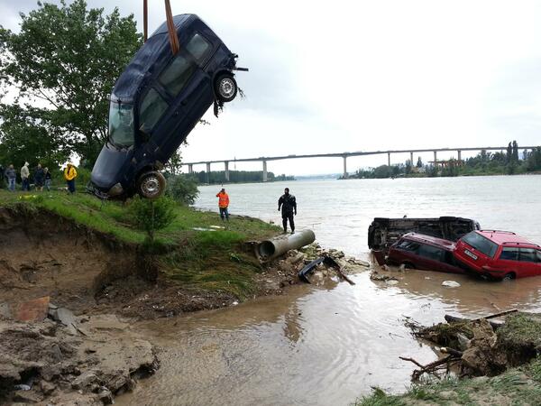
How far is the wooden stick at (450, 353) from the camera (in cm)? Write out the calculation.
Opposite edges: (439, 348), (462, 355)
True span: about 39.0 cm
Span in the image = sqrt((462 - 439)^2 + (355 - 348)^2) = 24 px
Focal length: about 440 px
Distance = focal length * true span / span in the image = 440 * 39.0 / 24 = 715.0 cm
